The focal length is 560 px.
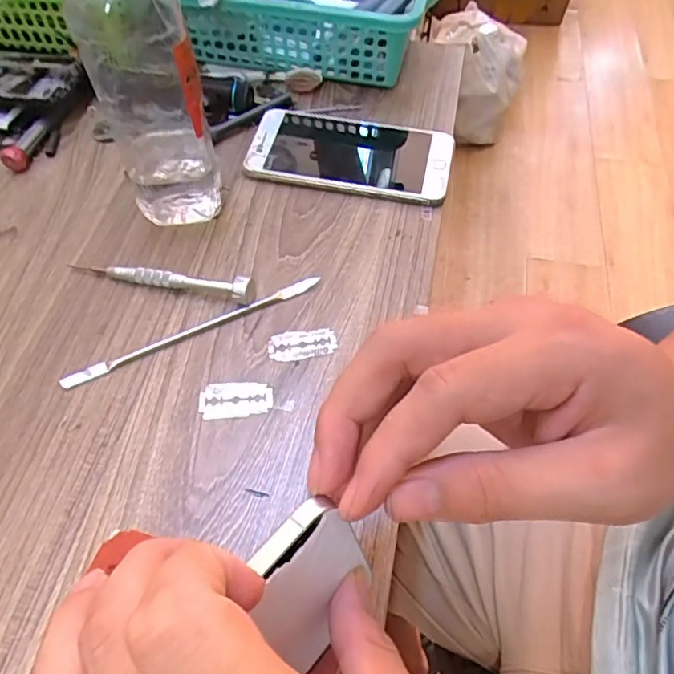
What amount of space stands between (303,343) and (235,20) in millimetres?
303

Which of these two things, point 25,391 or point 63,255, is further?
point 63,255

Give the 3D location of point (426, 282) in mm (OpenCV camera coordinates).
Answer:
(61, -37, 381)

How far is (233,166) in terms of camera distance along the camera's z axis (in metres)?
0.438

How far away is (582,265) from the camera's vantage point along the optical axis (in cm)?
136.7

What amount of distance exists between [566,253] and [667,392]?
1.321 metres

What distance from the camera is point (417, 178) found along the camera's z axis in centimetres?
77.2

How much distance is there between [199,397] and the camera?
0.333 m

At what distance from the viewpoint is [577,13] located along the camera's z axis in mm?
1984

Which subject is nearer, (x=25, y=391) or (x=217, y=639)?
(x=217, y=639)

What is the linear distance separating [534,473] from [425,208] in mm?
275

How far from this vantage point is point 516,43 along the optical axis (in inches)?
66.96

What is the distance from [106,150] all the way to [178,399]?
0.235 m

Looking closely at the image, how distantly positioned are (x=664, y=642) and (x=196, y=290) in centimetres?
36.2

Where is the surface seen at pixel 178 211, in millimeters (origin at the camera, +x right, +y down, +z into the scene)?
(-114, -90, 405)

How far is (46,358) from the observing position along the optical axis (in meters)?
0.348

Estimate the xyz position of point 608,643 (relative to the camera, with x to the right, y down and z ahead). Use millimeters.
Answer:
(164, 185, 339)

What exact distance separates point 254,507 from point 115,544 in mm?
73

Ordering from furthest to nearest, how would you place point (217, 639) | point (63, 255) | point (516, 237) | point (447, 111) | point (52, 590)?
1. point (516, 237)
2. point (447, 111)
3. point (63, 255)
4. point (52, 590)
5. point (217, 639)

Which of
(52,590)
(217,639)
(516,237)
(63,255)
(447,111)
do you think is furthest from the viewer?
(516,237)

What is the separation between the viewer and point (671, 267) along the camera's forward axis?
4.403 feet

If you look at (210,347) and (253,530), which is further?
(210,347)

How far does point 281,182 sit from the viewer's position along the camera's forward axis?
42.9cm
